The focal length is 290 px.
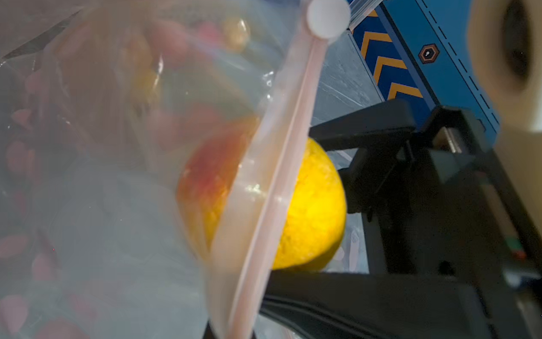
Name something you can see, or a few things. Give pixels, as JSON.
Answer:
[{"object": "pink-zippered clear zip-top bag", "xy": [118, 186]}]

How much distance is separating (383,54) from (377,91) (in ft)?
0.385

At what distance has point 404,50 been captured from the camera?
79.2 centimetres

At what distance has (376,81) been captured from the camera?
2.843ft

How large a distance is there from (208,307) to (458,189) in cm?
9.4

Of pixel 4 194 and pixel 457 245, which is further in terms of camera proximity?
pixel 4 194

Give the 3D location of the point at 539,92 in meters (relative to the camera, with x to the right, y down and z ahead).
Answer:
(0.050, -0.014, 0.061)

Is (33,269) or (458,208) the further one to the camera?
(33,269)

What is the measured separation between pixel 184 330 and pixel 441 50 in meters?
0.780

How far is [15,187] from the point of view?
28.8 centimetres

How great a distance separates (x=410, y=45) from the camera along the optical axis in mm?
782

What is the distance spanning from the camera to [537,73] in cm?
6.0

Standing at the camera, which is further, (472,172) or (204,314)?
(204,314)

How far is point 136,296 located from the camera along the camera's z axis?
1.064 ft

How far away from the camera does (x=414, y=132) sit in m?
0.150

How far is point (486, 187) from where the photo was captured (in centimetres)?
11.2

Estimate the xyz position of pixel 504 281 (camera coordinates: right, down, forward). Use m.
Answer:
(0.062, 0.028, 0.090)

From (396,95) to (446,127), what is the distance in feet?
2.487
